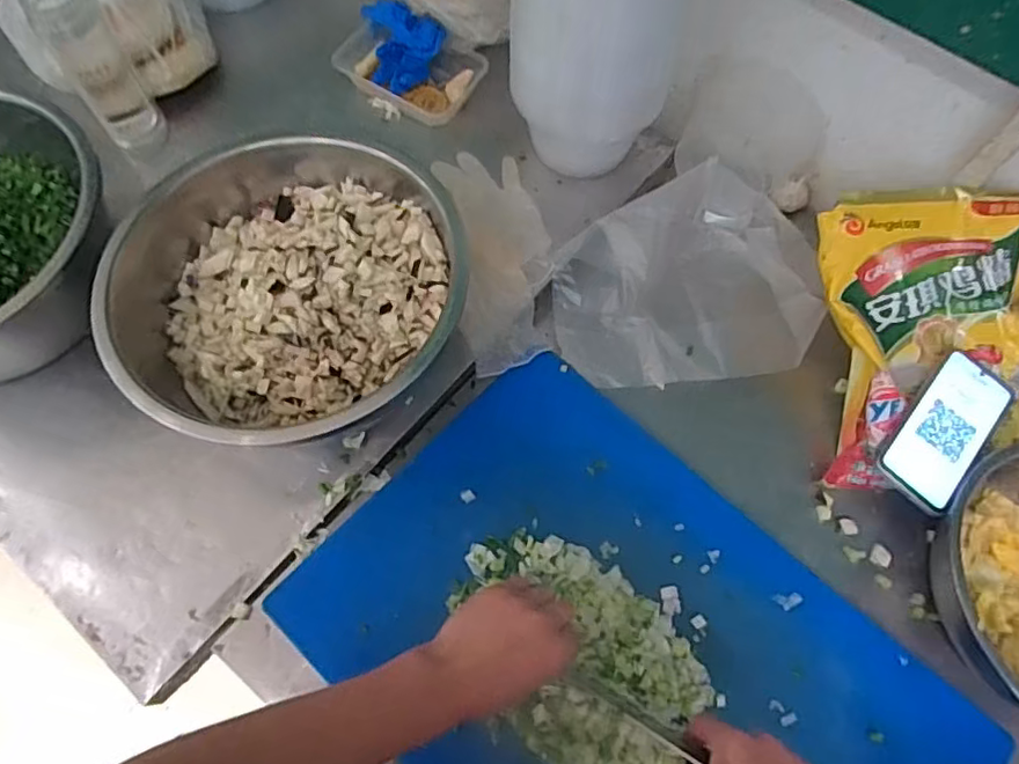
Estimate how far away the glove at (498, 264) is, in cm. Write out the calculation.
Edges: (465, 151), (507, 369)
Actual span ≈ 23.6 cm
Span in pixels = √((507 − 465)² + (369 − 151)²) = 222 px
Focal length ≈ 650 px
Distance = focal length × actual span / span in pixels = 650 × 23.6 / 222 = 69.1 cm
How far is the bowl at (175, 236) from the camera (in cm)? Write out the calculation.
Edges: (93, 284), (468, 284)
Actual span ≈ 36.1 cm
Span in pixels = 468 − 93 = 375 px
Distance = focal length × actual span / span in pixels = 650 × 36.1 / 375 = 62.6 cm
